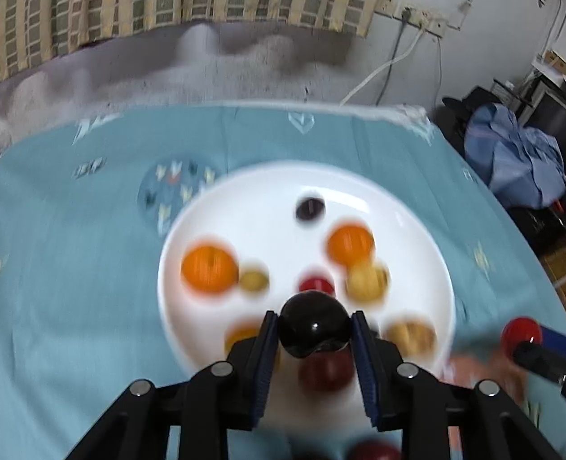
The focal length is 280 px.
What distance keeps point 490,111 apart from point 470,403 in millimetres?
1076

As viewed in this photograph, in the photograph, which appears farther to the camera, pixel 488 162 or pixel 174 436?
pixel 488 162

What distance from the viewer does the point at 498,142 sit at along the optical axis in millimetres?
720

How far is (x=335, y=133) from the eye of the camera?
40.3 centimetres

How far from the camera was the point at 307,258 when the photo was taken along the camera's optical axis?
253 mm

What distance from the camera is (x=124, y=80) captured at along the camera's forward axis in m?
0.682

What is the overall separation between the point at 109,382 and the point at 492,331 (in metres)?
0.362

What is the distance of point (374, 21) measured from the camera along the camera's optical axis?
2.315 ft

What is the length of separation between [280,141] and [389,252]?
21.1 centimetres

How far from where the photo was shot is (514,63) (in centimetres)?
81.8

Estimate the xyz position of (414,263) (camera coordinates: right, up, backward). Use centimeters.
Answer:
(13.0, -3.3, -25.1)

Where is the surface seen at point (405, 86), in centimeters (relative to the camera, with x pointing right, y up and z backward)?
(47.8, 59.5, -93.0)

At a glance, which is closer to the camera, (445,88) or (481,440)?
(481,440)

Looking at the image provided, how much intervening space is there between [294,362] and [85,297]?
0.191 m

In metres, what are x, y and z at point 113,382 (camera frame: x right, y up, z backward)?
(-0.135, -0.113, -0.159)

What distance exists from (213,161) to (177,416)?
0.933ft

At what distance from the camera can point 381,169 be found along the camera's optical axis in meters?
0.356

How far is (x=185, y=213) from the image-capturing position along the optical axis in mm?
232

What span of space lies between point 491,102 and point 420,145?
2.364 ft

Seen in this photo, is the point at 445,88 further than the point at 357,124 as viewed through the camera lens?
Yes

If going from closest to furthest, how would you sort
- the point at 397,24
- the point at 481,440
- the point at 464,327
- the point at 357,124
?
the point at 481,440, the point at 464,327, the point at 357,124, the point at 397,24

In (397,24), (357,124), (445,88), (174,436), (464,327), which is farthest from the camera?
(445,88)

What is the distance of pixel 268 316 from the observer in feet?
0.371
